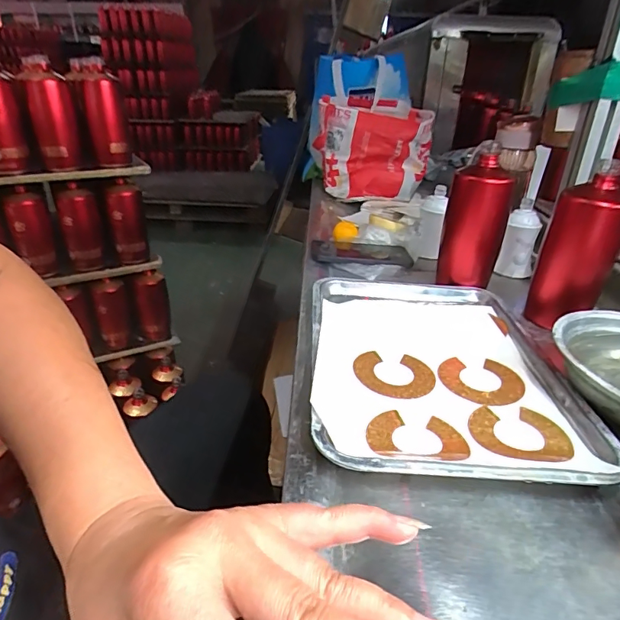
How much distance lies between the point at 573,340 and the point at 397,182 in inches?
28.45

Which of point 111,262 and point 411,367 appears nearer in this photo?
point 411,367

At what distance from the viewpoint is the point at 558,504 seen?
0.350m

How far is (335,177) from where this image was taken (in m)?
1.104

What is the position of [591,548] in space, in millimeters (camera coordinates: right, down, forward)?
(195, 165, 318)

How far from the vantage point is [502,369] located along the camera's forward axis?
49.5 cm

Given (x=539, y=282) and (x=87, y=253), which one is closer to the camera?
(x=539, y=282)

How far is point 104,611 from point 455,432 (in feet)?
1.014

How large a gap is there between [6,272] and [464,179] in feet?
1.744

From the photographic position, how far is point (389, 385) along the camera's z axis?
0.459 metres

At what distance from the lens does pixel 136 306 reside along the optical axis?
1.153 meters

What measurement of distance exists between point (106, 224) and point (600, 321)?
0.976 meters

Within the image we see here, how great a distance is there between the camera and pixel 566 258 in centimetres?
57.4

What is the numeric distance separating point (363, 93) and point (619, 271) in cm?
74.4

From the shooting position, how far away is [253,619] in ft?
0.525

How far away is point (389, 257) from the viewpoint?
811 mm

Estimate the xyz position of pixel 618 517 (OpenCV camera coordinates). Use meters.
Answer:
(0.231, 0.155, 0.343)

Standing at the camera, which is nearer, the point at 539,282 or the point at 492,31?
the point at 539,282

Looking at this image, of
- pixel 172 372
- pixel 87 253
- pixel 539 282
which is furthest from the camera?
pixel 172 372

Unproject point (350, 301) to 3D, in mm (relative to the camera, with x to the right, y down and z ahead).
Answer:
(54, -12, 620)

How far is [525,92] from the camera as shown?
1331mm

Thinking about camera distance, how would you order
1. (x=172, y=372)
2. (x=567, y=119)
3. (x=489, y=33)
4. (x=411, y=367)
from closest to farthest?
(x=411, y=367) < (x=567, y=119) < (x=172, y=372) < (x=489, y=33)

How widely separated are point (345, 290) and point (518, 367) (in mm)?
238
